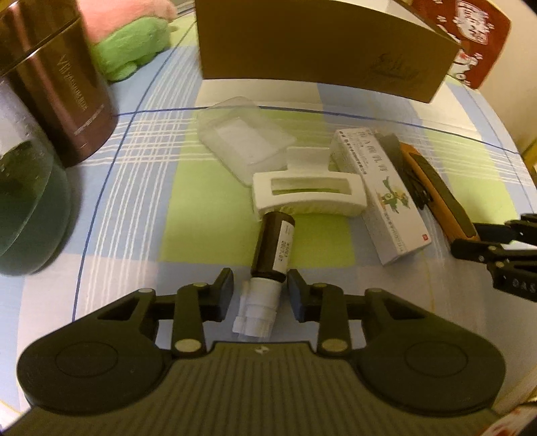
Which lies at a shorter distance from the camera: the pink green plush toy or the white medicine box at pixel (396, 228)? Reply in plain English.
Depth-wise, of the pink green plush toy and the white medicine box at pixel (396, 228), the nearer is the white medicine box.
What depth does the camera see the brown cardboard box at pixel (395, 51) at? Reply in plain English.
As far as I can tell, the brown cardboard box at pixel (395, 51) is 22.7 cm from the camera.
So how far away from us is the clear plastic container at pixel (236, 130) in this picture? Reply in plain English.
The clear plastic container at pixel (236, 130) has a depth from the camera of 23.7 cm.
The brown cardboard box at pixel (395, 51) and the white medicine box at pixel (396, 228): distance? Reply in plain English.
The vector from the brown cardboard box at pixel (395, 51) to the white medicine box at pixel (396, 228) has a length of 22.9 cm.
